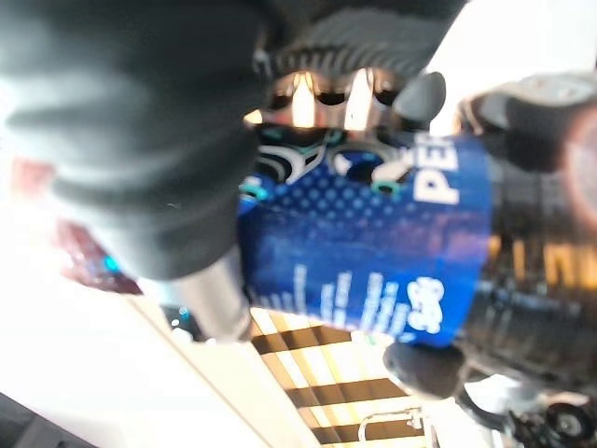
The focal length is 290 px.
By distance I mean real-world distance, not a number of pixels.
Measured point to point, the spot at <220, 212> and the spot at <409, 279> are 5.6 cm apart.
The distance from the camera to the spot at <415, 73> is 8.4 cm.
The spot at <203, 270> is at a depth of 7.4 cm.
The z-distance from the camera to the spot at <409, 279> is 8.4 cm.
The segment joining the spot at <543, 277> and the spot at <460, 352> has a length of 3.3 cm.
